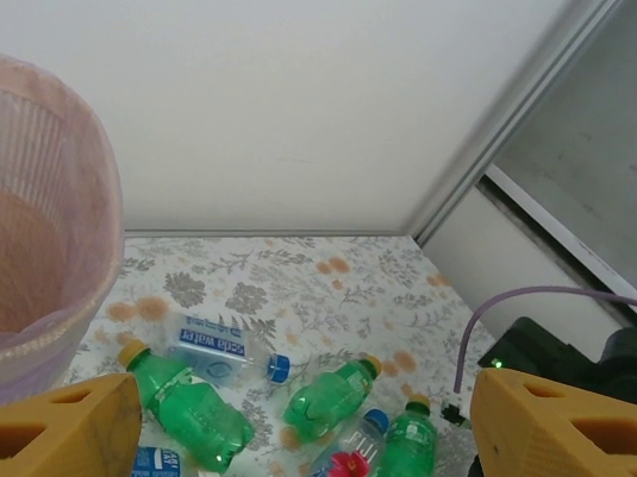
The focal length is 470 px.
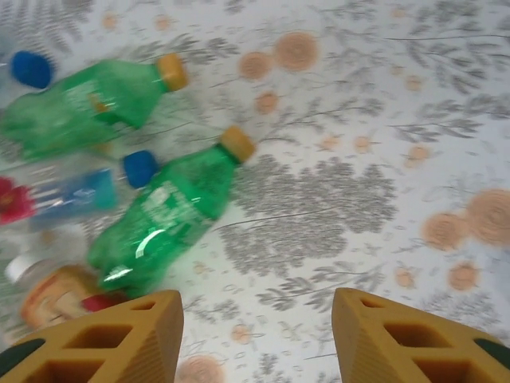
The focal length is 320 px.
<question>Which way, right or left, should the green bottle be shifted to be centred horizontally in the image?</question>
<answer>right</answer>
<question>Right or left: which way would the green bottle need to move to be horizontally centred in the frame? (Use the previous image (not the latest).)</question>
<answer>right</answer>
